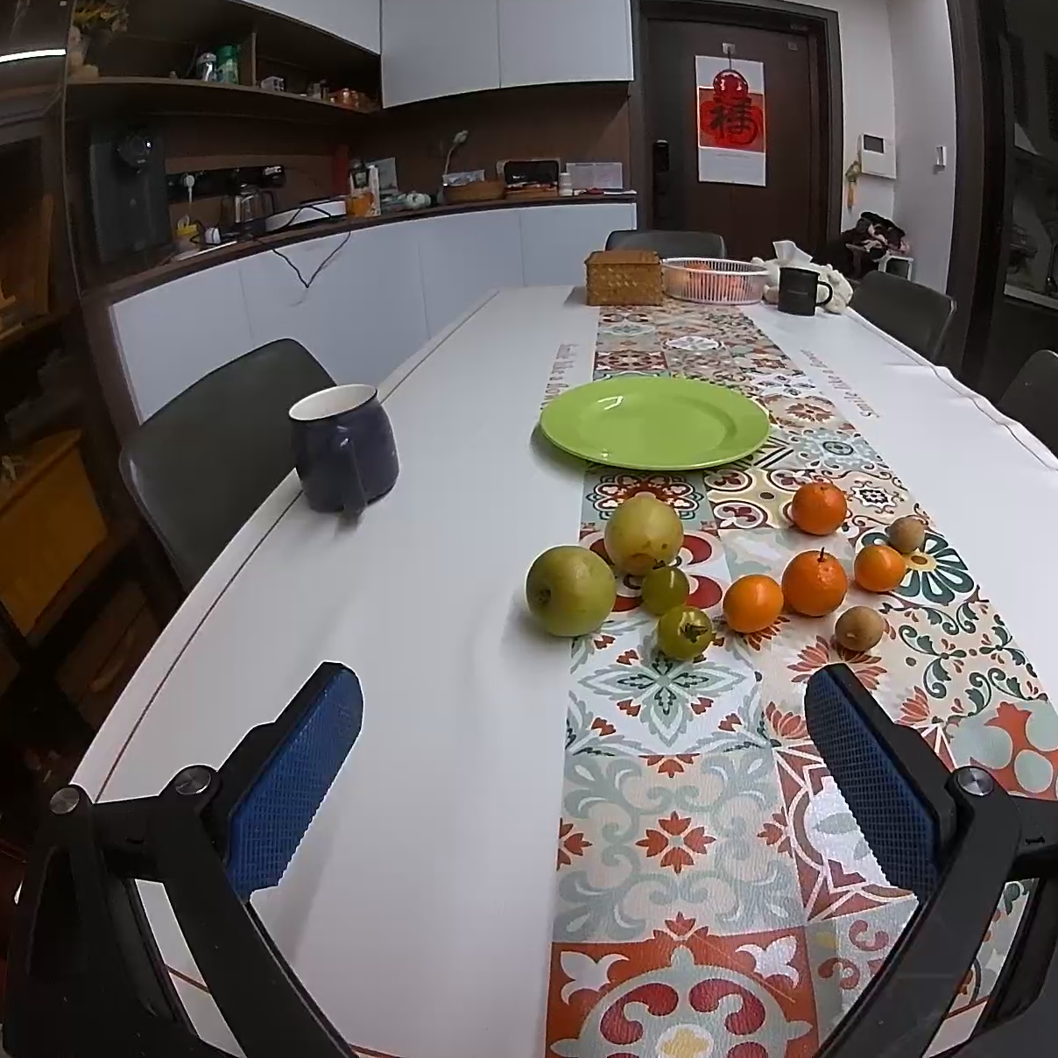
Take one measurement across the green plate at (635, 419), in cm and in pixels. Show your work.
Actual span ≈ 21.6 cm
Edges: (539, 423), (768, 423)
Span in the image = 768 − 539 = 229 px
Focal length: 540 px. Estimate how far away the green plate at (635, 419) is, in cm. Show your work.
Depth = focal length × actual span / span in the image = 540 × 21.6 / 229 = 50.9 cm
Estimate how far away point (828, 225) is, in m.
2.04
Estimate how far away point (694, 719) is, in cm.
24.6
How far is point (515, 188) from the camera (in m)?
1.93
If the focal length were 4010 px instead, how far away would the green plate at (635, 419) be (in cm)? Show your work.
Depth = focal length × actual span / span in the image = 4010 × 21.6 / 229 = 378.2 cm
